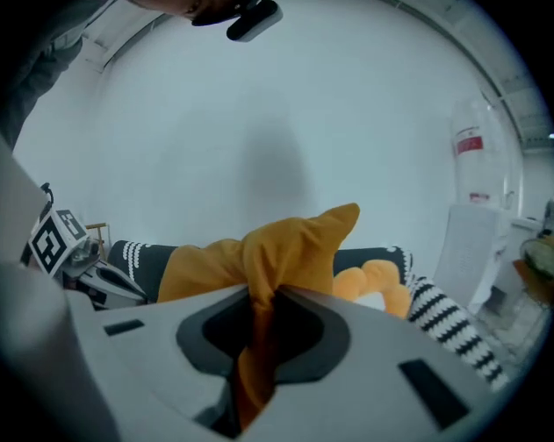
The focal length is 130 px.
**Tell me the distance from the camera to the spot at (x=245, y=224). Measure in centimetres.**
Roughly 46 centimetres

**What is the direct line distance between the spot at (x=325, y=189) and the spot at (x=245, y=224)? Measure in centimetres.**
Roughly 30 centimetres

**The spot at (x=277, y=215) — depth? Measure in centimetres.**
Roughly 45 centimetres

